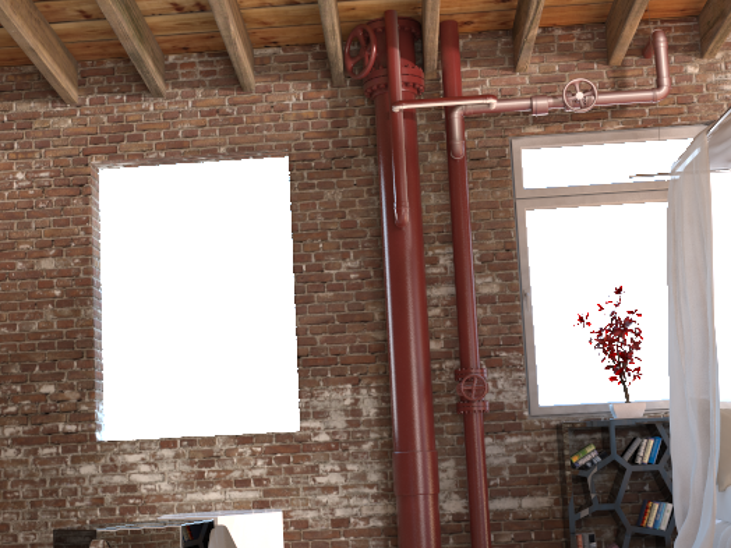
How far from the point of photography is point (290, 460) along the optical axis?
763cm

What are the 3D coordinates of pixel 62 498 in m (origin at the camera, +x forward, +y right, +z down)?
(7.65, -1.90, 1.41)

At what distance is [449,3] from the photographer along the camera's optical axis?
295 inches

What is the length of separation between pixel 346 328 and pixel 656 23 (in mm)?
2772

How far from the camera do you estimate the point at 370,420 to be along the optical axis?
7645mm

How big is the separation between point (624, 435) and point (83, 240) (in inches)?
143

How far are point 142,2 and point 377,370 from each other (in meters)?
2.65

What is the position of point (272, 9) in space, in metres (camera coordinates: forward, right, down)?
(7.42, -0.57, -1.60)

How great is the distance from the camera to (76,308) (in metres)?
7.82

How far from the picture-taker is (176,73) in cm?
802

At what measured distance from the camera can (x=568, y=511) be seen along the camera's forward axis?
723 cm

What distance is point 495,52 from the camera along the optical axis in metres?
7.96

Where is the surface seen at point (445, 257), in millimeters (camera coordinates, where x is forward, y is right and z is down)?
(7780, 504, -105)

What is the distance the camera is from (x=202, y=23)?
298 inches

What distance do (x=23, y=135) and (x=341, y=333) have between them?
97.5 inches

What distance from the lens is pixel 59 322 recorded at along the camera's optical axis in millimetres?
7807

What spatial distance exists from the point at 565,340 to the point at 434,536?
150 centimetres

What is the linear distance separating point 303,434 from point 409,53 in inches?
96.8
